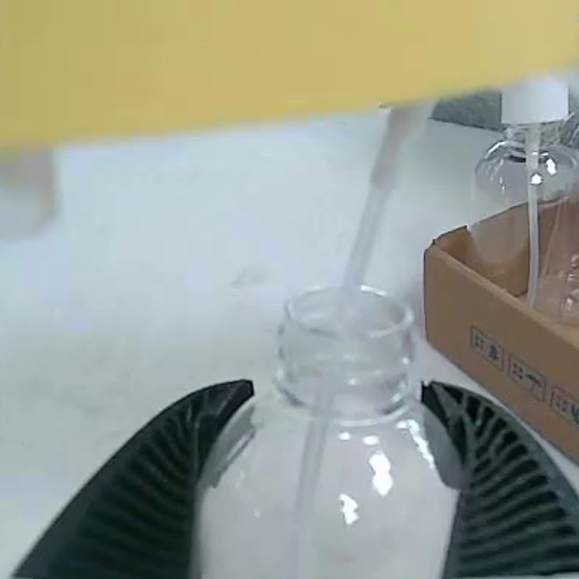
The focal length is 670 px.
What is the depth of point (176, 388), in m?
0.321
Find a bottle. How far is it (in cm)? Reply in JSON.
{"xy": [329, 487], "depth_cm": 10.4}
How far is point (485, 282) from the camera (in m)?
0.267
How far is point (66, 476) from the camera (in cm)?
27.9
